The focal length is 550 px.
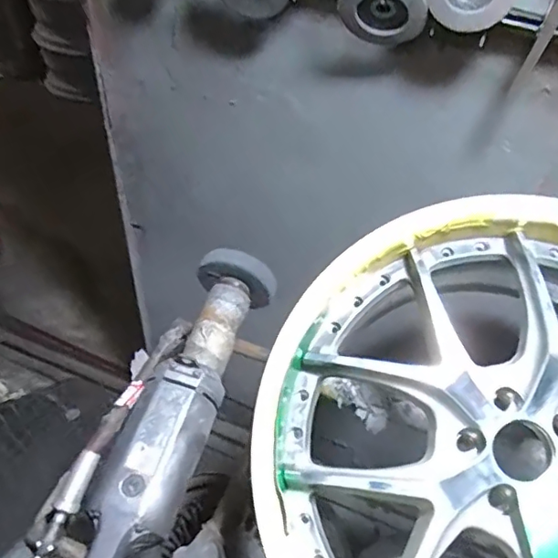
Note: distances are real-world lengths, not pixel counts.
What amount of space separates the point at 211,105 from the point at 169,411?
18.96 inches

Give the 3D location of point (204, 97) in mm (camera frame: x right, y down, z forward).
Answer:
(-115, -282, 865)

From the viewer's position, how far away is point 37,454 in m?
1.375

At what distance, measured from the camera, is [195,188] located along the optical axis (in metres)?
0.973

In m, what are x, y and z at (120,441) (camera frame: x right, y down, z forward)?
(-0.177, 0.182, 0.625)

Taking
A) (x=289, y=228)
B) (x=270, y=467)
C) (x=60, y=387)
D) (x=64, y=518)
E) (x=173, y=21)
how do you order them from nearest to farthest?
(x=270, y=467) < (x=64, y=518) < (x=173, y=21) < (x=289, y=228) < (x=60, y=387)

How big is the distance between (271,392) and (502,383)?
23.7 centimetres

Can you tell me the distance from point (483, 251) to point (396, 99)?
262 millimetres

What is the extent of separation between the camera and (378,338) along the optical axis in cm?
75.3

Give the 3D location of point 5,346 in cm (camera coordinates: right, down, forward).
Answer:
(-73.2, 18.2, 151.7)

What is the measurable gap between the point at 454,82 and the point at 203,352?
0.468 m

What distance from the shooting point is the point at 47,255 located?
5.632ft

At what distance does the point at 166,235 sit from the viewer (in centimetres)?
101.9

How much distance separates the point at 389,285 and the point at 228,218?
1.436 ft

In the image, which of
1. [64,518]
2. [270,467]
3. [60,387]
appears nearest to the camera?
[270,467]

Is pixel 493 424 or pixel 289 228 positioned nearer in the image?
pixel 493 424

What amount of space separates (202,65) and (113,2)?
0.472 ft

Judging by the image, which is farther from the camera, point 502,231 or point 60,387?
point 60,387

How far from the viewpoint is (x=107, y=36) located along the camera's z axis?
0.799 metres

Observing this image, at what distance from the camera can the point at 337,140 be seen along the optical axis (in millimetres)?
830

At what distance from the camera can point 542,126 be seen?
0.664 meters

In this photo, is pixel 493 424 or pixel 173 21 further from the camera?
pixel 173 21

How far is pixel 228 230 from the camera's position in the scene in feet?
3.216
